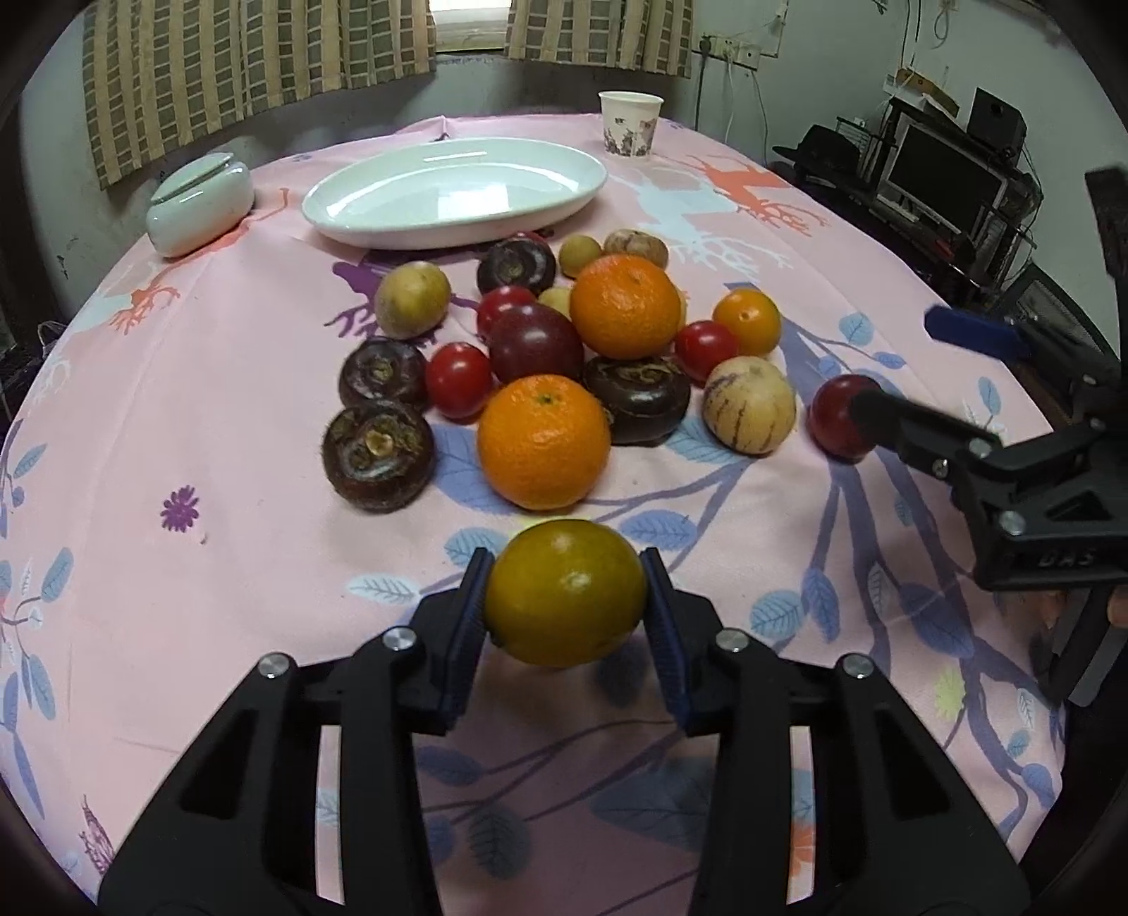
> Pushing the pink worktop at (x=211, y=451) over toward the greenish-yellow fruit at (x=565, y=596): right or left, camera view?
right
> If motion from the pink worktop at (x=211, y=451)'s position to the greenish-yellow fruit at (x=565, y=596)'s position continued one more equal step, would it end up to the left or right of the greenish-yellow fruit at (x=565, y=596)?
right
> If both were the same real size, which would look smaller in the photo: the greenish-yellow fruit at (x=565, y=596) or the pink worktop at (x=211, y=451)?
the pink worktop
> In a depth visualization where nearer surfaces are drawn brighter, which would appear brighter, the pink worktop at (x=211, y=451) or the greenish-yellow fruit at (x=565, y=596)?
the greenish-yellow fruit
